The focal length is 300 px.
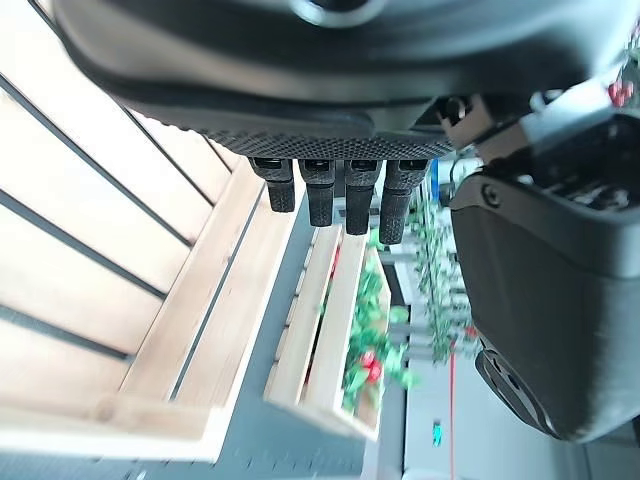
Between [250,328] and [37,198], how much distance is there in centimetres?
20.0

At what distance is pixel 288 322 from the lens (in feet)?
1.92

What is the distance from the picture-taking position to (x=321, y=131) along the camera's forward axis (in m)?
0.06

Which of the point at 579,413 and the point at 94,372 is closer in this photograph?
the point at 579,413

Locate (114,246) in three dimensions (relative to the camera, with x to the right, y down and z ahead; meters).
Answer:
(-0.213, -0.003, 0.293)

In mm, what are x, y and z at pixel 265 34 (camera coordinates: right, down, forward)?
(-11, -32, 46)

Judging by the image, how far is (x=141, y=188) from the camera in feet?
1.06

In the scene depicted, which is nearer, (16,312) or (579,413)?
(579,413)

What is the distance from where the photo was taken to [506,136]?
0.06 m

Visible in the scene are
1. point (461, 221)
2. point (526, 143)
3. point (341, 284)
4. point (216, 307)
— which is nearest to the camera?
point (526, 143)

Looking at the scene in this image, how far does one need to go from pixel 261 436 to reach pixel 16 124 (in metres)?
0.51

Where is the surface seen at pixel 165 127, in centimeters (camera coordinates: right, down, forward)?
(-19.6, -14.1, 35.1)

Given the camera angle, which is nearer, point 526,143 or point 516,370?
point 526,143

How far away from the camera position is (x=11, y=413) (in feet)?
0.60

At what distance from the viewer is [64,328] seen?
0.25 meters

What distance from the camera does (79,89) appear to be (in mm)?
271

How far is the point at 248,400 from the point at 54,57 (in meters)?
0.48

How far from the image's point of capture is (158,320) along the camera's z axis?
0.32m

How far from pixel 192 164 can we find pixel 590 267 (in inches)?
16.57

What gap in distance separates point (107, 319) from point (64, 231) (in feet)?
0.28

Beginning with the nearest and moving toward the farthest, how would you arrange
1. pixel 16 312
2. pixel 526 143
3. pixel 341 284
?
pixel 526 143
pixel 16 312
pixel 341 284

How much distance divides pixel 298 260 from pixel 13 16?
0.50 m

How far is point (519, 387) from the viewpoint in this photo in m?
0.09
